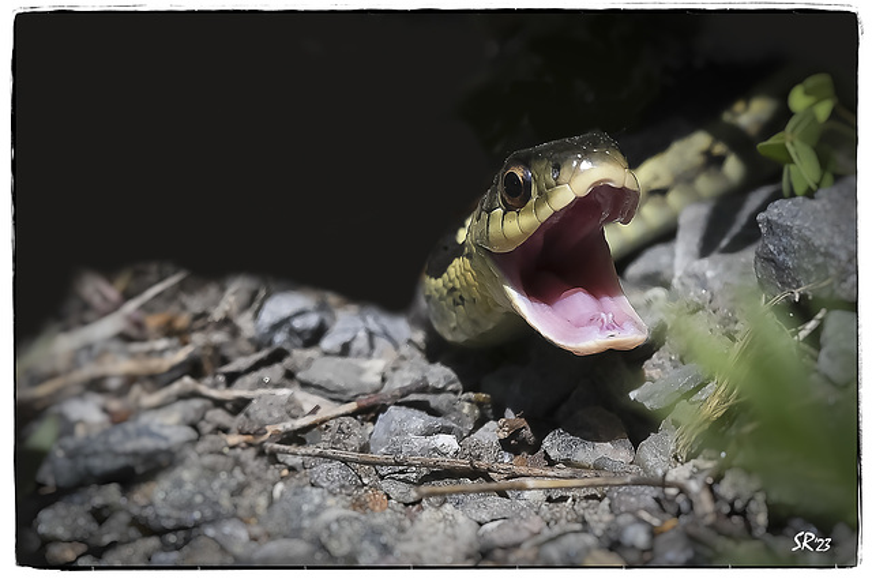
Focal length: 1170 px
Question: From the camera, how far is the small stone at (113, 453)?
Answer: about 19.7 cm

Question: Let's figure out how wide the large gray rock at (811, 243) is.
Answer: about 2.4 cm

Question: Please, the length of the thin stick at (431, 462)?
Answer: about 5.7 cm

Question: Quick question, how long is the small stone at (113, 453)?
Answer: about 2.8 cm

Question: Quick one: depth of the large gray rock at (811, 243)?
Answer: about 19.3 cm

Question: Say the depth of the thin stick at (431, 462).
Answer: about 19.9 cm

